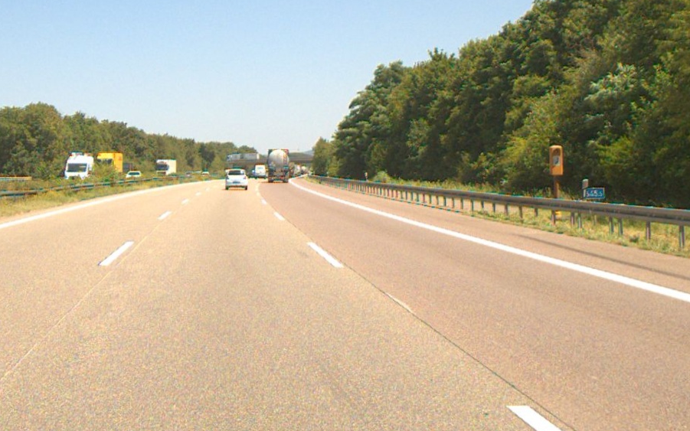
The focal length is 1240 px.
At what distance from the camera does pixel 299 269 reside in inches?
755

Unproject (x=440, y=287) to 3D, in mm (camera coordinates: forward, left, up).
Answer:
(16386, -1236, -891)

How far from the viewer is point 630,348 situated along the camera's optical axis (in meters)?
11.1

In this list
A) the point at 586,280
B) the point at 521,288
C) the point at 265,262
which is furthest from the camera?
the point at 265,262

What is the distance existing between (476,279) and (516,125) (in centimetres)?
5441

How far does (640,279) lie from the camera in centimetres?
1811

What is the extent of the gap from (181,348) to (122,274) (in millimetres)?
7476

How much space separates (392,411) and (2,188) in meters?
40.8

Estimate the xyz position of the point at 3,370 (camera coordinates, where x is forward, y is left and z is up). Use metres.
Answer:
(9.18, 2.57, -1.12)

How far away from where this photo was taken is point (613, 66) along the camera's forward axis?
53.4 metres

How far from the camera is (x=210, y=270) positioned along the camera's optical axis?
18.6m

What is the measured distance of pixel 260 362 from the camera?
9.82 meters

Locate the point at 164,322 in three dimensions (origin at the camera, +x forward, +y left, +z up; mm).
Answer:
(12254, 1800, -1015)

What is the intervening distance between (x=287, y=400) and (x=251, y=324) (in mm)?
3976

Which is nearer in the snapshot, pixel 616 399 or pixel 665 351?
pixel 616 399

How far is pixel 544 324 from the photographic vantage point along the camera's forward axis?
41.7ft

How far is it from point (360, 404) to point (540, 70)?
67356 millimetres

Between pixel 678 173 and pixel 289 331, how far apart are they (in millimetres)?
28958

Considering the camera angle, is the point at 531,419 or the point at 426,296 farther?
the point at 426,296

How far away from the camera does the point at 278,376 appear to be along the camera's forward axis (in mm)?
9216

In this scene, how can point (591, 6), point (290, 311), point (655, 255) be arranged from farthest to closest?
point (591, 6) > point (655, 255) > point (290, 311)

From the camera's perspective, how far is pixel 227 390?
8.65m

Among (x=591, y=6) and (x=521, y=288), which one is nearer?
(x=521, y=288)
